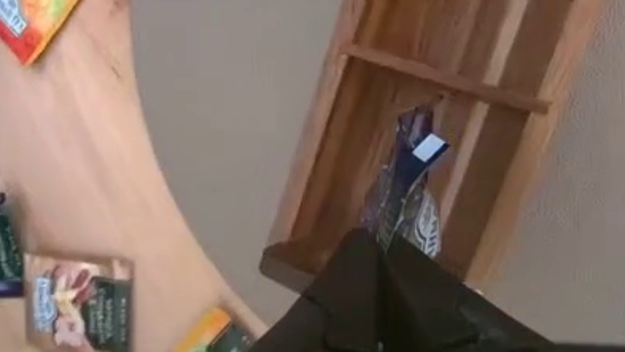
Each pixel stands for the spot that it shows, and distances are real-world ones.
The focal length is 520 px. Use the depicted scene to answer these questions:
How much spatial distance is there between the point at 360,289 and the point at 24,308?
303 millimetres

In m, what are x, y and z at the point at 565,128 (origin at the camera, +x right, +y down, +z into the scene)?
(0.099, -0.019, 0.198)

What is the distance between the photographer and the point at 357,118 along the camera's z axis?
0.206 metres

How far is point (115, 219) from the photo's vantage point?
28.3 cm

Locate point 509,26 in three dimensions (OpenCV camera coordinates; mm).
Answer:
(76, -57, 195)

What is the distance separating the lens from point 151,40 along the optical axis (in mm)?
265

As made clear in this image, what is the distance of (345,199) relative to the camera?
8.51 inches

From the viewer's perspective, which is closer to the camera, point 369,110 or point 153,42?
point 369,110

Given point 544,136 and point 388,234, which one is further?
point 544,136

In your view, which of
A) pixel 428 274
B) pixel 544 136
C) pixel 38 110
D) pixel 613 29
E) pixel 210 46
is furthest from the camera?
pixel 38 110

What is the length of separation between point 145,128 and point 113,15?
0.063 meters

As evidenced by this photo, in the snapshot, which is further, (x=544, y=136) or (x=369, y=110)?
(x=369, y=110)

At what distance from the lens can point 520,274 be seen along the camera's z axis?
209 millimetres

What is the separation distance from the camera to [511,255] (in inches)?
8.24

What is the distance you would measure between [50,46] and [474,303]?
292 mm

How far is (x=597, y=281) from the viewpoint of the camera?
199mm

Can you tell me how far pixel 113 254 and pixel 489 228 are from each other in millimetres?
206

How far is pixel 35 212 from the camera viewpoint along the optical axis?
0.304 m

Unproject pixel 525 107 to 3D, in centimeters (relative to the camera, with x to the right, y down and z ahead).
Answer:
(6.6, -2.1, 15.7)

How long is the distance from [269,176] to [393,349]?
170mm

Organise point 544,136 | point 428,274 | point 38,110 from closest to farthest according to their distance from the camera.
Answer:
point 428,274, point 544,136, point 38,110

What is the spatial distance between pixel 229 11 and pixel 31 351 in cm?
23.6

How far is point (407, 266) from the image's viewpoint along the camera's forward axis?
0.085m
